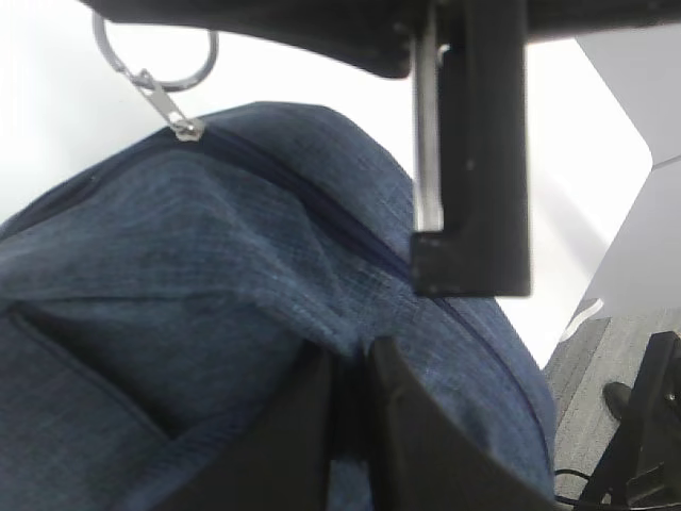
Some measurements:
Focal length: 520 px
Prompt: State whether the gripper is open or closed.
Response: Open

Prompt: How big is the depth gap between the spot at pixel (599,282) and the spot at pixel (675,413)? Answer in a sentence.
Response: From the camera, the spot at pixel (599,282) is more distant than the spot at pixel (675,413) by 101.3 centimeters.

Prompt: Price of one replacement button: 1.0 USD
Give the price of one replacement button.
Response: 1.0 USD

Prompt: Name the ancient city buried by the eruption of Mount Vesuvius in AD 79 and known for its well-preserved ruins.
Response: Pompeii

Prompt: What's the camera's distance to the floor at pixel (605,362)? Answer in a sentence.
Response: From the lens, the floor at pixel (605,362) is about 172.3 centimeters away.

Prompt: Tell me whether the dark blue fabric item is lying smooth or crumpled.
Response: The dark blue fabric is crumpled.

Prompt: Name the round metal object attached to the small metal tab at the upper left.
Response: A zipper pull ring

